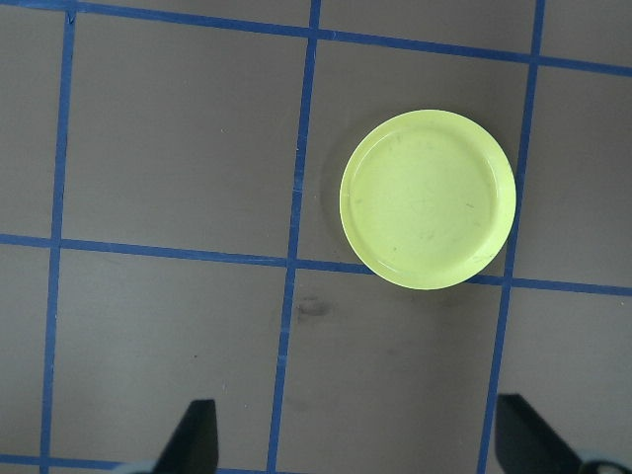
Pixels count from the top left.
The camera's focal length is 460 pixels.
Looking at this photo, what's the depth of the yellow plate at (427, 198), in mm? 483 mm.
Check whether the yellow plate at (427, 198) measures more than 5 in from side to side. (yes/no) Yes.
